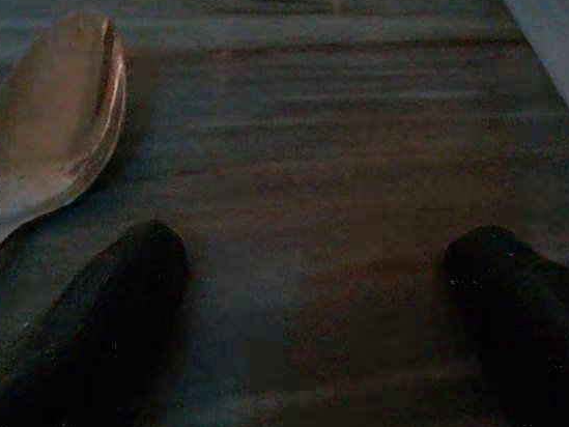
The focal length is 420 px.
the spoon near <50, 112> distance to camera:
0.114 m
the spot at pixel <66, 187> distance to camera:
0.105 m
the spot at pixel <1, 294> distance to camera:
0.092 m
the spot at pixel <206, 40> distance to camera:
0.151 m
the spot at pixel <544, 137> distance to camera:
0.129 m
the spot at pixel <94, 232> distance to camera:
0.102 m
